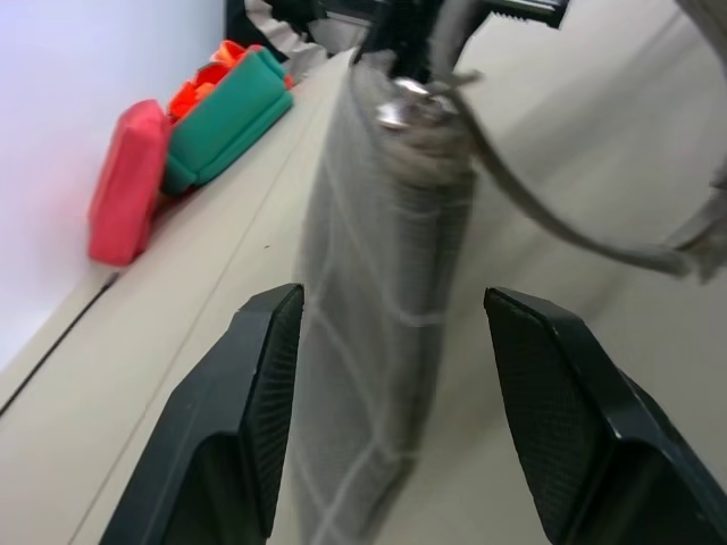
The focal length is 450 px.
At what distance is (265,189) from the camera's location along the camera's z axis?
46.9cm

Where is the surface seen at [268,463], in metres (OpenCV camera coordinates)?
(-0.014, 0.029, 0.067)

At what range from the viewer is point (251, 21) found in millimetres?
891

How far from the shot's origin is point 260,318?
2.94 inches

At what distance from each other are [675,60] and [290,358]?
0.793 feet

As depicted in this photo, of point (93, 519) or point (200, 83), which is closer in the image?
point (93, 519)

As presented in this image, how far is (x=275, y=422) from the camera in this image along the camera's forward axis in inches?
2.79

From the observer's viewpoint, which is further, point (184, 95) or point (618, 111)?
point (184, 95)

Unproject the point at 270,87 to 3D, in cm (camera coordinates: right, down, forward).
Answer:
(-12.7, -26.0, 62.3)

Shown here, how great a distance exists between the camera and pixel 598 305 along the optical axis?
0.134 metres

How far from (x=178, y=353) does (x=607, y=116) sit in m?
0.290

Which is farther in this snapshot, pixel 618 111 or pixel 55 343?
pixel 55 343

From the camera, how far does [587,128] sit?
0.213 metres

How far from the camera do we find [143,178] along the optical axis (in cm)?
52.9

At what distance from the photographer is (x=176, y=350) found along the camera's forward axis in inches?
12.22

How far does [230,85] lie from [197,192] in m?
0.151

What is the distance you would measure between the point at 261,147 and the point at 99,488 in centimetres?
46.8

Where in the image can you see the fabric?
[385, 376]
